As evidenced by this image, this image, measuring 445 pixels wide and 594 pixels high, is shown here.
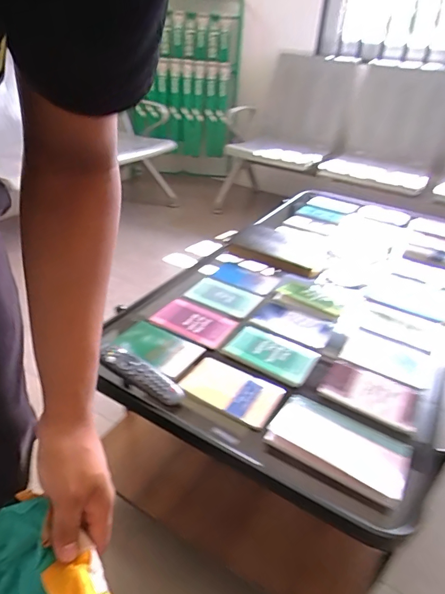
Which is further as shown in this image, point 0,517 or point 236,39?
point 236,39

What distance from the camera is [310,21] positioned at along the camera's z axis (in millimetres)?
2429

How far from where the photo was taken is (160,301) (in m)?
1.52

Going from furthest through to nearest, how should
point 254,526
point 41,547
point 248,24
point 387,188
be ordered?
point 248,24 → point 387,188 → point 254,526 → point 41,547

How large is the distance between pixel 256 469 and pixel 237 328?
29.1 cm

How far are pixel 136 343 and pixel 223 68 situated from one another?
223.7cm

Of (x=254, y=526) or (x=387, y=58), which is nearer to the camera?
(x=254, y=526)

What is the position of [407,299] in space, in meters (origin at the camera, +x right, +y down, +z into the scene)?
(0.499, 0.006, 1.103)

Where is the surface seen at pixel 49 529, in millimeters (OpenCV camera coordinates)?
(-151, 202, 355)

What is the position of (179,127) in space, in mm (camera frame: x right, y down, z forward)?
(-272, -1067, 2565)

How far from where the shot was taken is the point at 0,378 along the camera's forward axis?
493 millimetres

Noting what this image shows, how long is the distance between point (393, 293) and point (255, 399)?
0.65m

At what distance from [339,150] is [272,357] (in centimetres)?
193.7

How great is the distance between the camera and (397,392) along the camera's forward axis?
25.73 inches

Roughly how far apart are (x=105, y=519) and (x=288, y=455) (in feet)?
0.90

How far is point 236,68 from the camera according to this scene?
2.48 m

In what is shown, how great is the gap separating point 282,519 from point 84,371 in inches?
29.20

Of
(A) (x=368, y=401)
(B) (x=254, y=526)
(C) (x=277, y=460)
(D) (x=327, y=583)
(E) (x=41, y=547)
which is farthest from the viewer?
(B) (x=254, y=526)

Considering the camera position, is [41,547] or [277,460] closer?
[41,547]

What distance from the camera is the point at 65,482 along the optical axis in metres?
0.35

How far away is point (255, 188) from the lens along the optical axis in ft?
8.72

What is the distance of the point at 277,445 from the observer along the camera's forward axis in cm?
56.9

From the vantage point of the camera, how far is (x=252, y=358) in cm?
71.0
